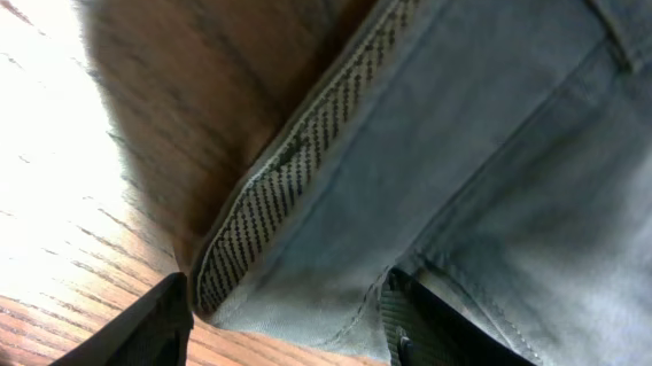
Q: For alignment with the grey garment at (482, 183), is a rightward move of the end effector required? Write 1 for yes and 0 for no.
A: 1
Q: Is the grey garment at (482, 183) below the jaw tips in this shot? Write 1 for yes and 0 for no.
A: 0
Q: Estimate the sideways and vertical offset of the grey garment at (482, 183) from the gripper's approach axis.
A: right 4.9 centimeters, up 2.7 centimeters
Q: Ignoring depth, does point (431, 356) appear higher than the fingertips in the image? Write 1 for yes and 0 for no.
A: 0
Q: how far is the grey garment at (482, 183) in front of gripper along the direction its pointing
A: 0.9 centimeters
